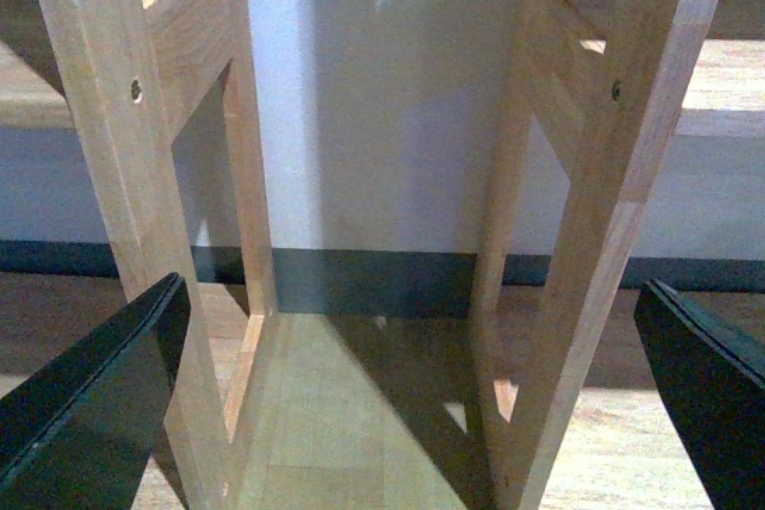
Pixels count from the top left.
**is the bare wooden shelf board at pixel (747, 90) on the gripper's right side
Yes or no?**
Yes.

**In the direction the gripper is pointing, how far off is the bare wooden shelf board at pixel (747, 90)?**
About 20.6 centimeters.

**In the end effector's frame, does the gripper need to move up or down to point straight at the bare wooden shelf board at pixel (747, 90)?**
Down.

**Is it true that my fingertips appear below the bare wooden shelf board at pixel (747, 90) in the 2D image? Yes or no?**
Yes.

